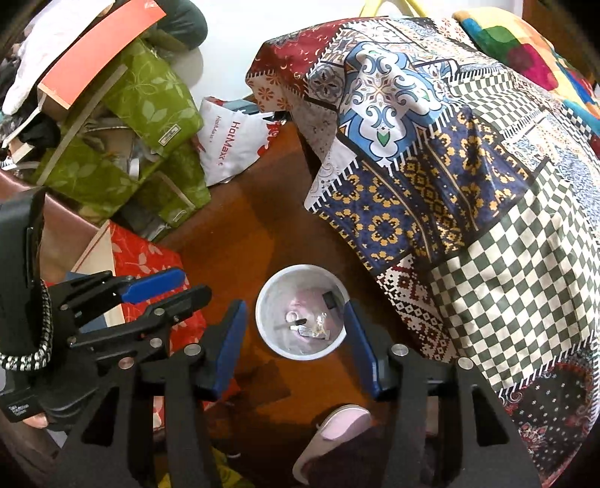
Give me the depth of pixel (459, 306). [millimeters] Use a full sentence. Looking through the camera, pixel (459, 306) is about 188 millimeters away.
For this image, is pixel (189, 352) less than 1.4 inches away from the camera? no
